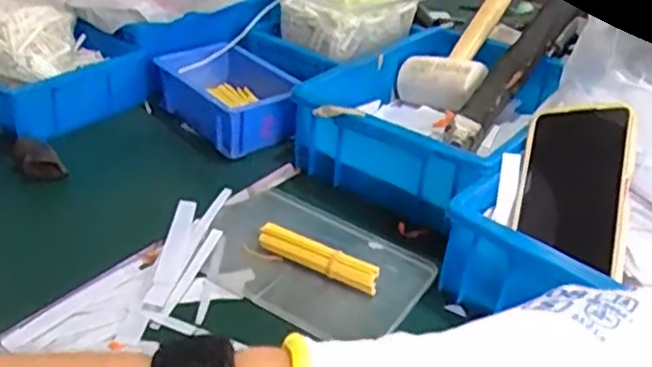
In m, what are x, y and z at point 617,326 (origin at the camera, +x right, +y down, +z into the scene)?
(0.082, 0.040, 0.191)

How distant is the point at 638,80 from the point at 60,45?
0.531 m

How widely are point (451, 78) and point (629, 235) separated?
273 mm

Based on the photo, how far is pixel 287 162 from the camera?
2.149 ft

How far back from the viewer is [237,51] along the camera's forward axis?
742 mm

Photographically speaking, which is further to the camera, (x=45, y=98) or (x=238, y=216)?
(x=45, y=98)

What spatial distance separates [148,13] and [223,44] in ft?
0.336

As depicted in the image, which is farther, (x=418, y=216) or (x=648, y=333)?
(x=418, y=216)

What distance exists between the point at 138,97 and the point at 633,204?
0.479 meters

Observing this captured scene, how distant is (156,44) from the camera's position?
690 millimetres

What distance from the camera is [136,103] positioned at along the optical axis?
71.0 centimetres

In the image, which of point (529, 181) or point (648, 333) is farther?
point (529, 181)

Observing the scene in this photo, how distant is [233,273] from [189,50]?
0.302m

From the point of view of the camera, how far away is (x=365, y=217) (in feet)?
2.013

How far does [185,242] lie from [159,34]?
10.26 inches

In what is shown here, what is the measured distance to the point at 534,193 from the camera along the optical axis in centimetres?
52.4

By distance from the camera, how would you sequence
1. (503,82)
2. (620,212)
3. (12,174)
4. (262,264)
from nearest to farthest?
(620,212) < (262,264) < (12,174) < (503,82)

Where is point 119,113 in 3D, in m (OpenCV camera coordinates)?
(-0.211, -0.071, 0.696)

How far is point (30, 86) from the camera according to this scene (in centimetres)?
62.1

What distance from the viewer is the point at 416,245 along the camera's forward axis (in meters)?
0.586

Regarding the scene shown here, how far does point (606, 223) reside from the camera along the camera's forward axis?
47.8 cm

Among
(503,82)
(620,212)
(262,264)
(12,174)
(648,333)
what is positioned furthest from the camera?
(503,82)

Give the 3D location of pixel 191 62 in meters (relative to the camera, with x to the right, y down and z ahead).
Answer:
(-0.144, -0.129, 0.731)
